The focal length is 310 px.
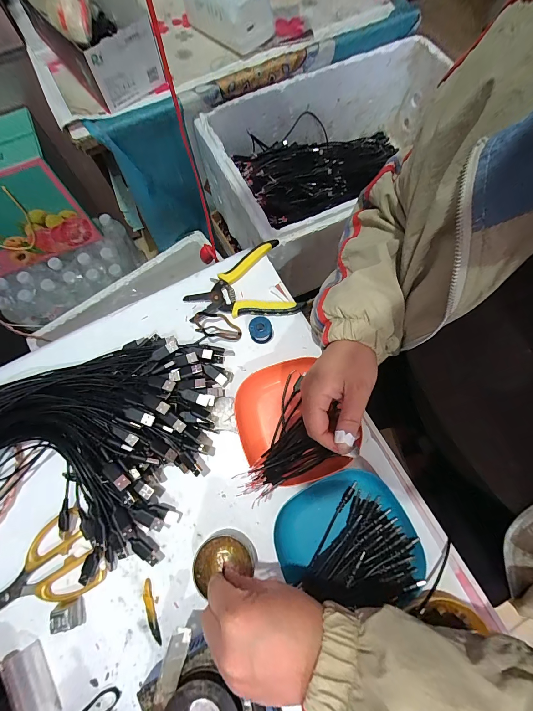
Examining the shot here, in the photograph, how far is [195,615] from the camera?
1.102 feet

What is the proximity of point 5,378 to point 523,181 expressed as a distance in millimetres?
564

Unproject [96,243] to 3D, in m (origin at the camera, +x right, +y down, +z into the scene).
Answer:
(-0.449, -0.297, 0.820)

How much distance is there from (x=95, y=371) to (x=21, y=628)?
290 millimetres

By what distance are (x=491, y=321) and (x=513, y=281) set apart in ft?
0.101

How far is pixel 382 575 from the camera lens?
31.3cm

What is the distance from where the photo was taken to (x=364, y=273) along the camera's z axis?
320 mm

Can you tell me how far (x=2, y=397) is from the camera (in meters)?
0.371

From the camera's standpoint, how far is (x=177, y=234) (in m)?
0.829

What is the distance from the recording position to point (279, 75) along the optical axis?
591 mm

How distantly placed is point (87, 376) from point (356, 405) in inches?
12.91

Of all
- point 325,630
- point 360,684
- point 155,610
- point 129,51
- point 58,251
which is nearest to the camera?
point 360,684

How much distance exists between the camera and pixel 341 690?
0.203 metres

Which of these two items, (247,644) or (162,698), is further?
(162,698)

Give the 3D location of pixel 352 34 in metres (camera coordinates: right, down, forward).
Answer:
(0.168, -0.624, 0.602)

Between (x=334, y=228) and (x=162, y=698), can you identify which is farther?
(x=334, y=228)

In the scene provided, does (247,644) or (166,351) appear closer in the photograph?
(247,644)

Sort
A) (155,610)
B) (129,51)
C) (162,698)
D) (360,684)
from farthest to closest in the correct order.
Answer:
(129,51) > (155,610) > (162,698) > (360,684)

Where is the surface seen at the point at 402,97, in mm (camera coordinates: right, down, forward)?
(323, -613, 737)

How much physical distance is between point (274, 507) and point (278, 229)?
0.406 metres

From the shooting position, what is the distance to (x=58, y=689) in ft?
1.060

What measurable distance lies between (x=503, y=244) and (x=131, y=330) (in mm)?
419

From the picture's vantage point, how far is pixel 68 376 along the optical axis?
1.287ft
